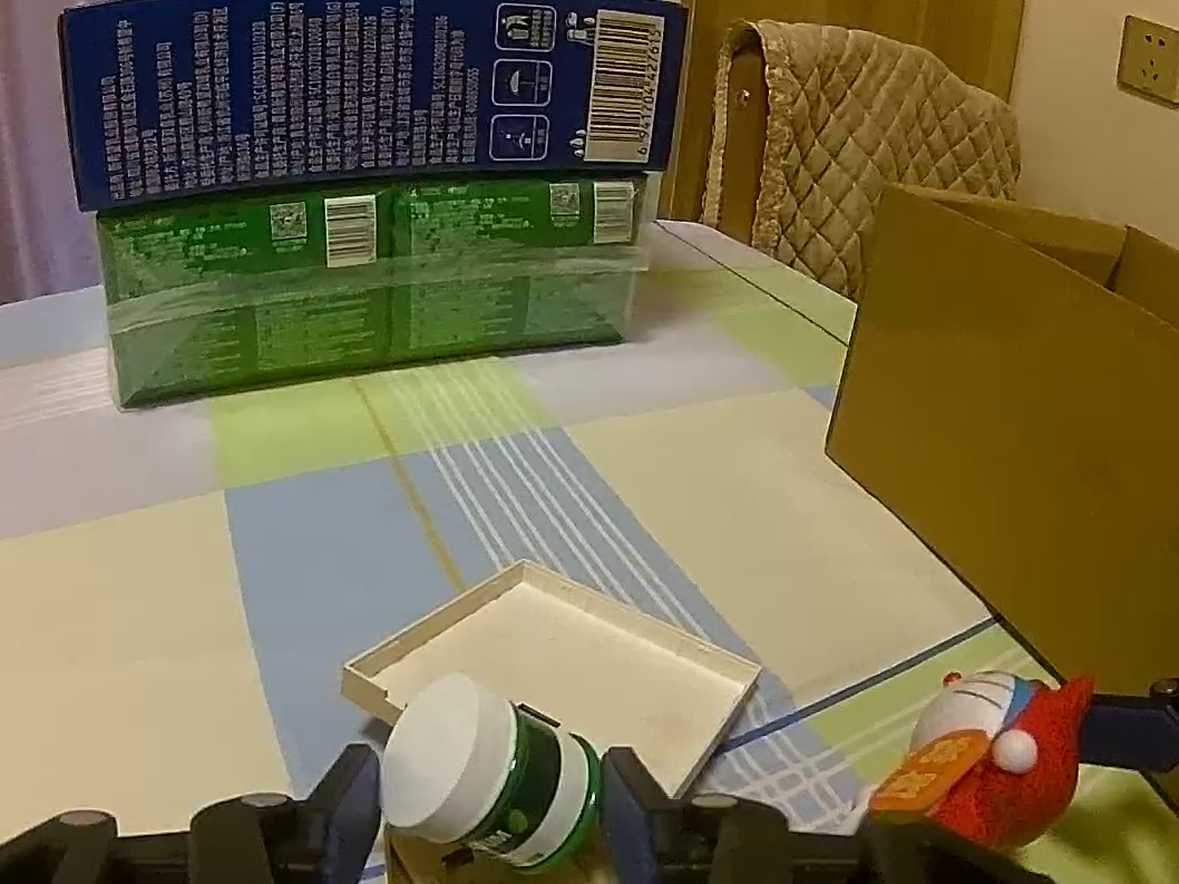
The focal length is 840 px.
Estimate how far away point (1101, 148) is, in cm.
65.2
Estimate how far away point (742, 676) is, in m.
0.241
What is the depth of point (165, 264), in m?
0.321
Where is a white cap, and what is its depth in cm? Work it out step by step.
Pixel: (447, 757)
Edge pixels: (418, 834), (478, 684)
Size in pixels = sqrt((478 - 418)^2 + (834 - 684)^2) = 162 px
Physical size ≈ 2.8 cm
Depth = focal length * physical size / size in pixels = 840 * 2.8 / 162 = 14.5 cm
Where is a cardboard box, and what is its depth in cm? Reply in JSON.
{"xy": [1140, 459], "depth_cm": 19.9}
